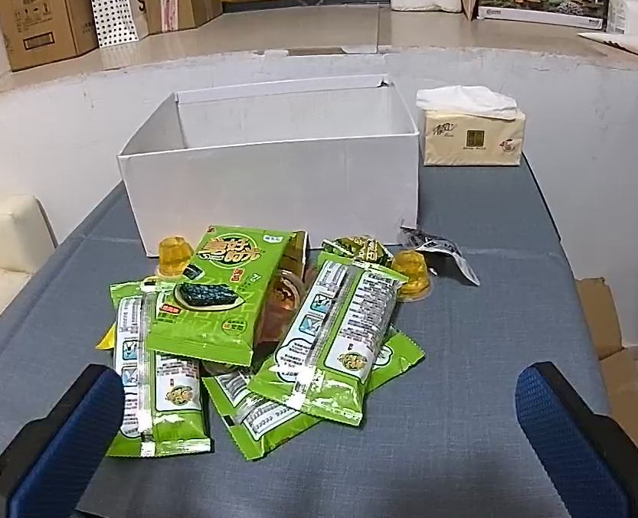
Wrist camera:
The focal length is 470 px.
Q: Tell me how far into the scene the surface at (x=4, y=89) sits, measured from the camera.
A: 80.8 centimetres
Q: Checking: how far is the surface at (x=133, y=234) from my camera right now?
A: 53.0 centimetres
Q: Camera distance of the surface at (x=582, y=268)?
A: 86.4 centimetres
